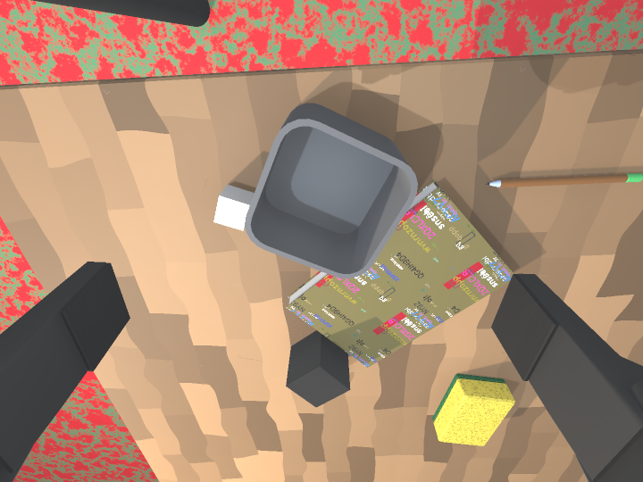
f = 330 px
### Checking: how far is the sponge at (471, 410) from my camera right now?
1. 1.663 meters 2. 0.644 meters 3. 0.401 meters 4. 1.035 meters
3

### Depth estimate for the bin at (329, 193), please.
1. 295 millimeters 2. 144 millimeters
1

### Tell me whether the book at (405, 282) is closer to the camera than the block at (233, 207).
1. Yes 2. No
2

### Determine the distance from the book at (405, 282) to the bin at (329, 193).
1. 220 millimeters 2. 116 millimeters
2

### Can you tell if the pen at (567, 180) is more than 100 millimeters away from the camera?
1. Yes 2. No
1

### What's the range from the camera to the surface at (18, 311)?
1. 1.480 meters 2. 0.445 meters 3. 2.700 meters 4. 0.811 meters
1

